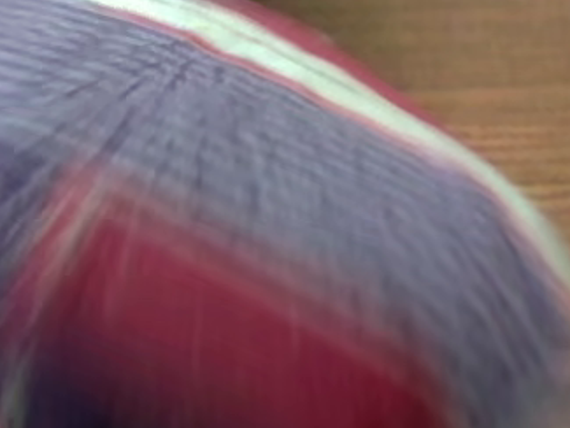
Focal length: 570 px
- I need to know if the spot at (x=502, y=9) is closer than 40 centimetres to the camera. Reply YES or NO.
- YES
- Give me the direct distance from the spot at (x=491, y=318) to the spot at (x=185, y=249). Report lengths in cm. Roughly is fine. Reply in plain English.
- Somewhere around 13 centimetres.
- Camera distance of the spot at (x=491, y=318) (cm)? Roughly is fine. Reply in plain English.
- I'd estimate 23 centimetres.
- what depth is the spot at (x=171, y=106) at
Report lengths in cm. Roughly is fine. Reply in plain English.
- It's about 20 centimetres away.
